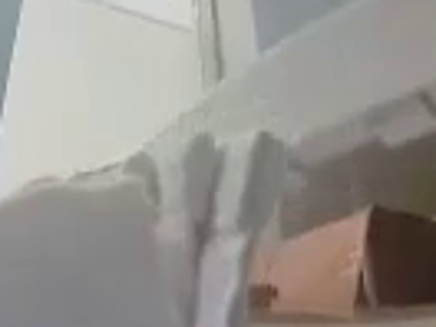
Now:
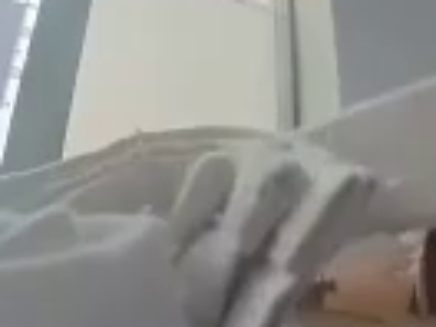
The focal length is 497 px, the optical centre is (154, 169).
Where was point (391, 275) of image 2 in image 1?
[335, 274]
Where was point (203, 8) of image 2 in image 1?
[129, 30]
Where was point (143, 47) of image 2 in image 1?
[71, 70]
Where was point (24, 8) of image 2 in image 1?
out of view
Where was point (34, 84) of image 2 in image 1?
out of view
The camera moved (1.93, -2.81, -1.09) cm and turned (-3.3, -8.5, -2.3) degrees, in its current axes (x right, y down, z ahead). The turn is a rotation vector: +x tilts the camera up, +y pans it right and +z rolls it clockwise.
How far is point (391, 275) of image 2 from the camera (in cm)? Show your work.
Same point in image 1: (335, 274)
Lens distortion: too large to triangulate
Depth: about 75.7 cm
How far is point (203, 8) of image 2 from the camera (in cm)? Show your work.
Same point in image 1: (129, 30)
Lens distortion: too large to triangulate
Depth: about 208.6 cm
